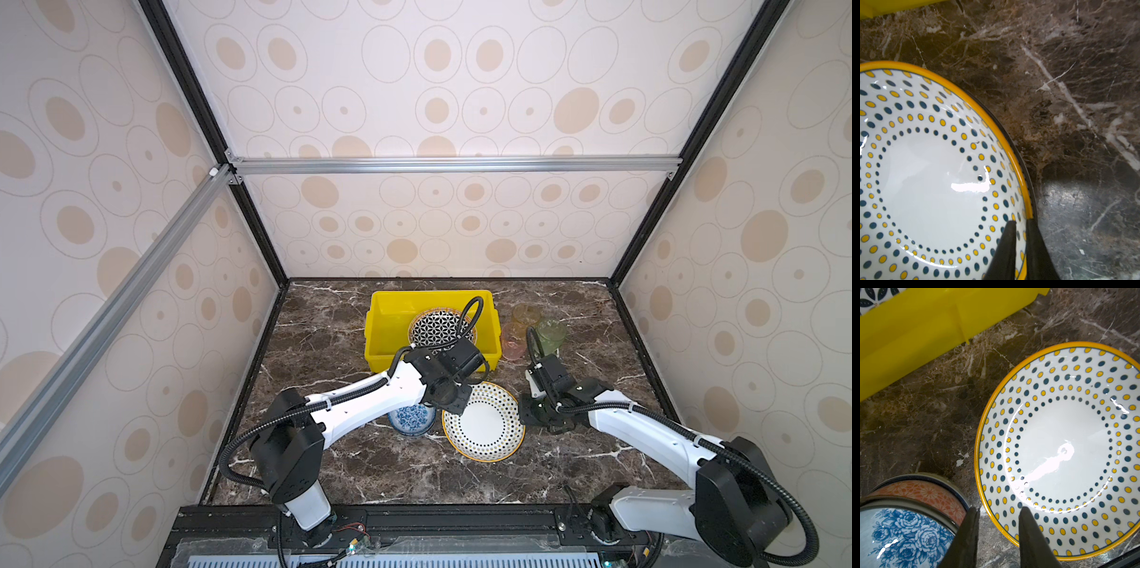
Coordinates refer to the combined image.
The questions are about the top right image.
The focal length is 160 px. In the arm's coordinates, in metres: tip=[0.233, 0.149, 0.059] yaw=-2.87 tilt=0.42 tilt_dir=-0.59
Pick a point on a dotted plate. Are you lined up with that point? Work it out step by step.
Dotted plate: at (914, 170)
Spot straight below the gripper: (1025, 213)
Gap right in the picture: about -0.108 m
Gap up in the picture: about 0.015 m
Picture right, in the arm's axes = (cos(yaw), sin(yaw)) = (cos(-2.87), sin(-2.87)) = (-0.963, -0.268)
Picture up, in the arm's axes = (-sin(yaw), cos(yaw)) = (0.268, -0.963)
Move = gap right * picture right + gap up * picture up = -0.108 * (-0.963, -0.268) + 0.015 * (0.268, -0.963) = (0.108, 0.014) m
Goal = tip + move = (0.233, 0.149) + (0.108, 0.014) = (0.341, 0.163) m
Length of the move = sqrt(0.108^2 + 0.014^2) = 0.109 m
Lined up (within 0.02 m)? 0.109 >= 0.02, so no
